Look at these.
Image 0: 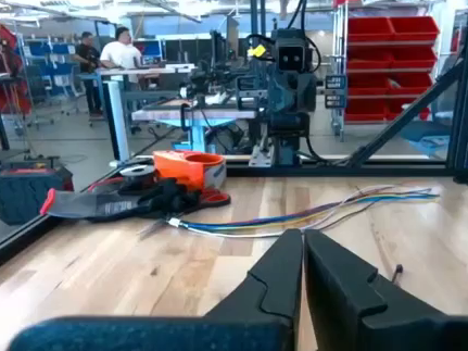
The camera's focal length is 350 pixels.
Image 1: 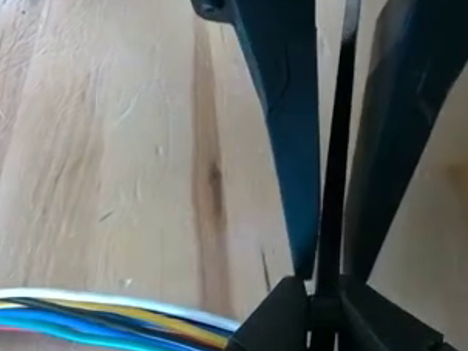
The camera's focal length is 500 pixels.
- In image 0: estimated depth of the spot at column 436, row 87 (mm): 638
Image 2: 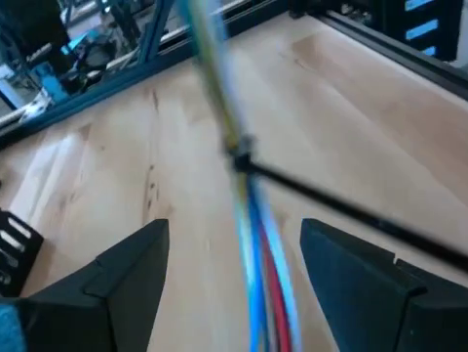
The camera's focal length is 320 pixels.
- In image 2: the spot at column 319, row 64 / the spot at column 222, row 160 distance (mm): 148
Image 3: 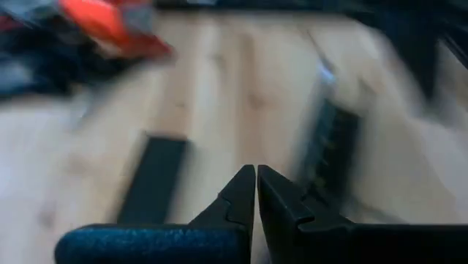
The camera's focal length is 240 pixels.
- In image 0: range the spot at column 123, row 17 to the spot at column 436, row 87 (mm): 4552
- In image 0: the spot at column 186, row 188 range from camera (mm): 642
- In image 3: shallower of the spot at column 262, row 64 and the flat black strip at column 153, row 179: flat black strip at column 153, row 179
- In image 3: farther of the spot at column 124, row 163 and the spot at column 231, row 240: spot at column 124, row 163
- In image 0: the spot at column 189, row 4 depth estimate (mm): 4042
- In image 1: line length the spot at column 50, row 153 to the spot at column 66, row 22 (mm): 92
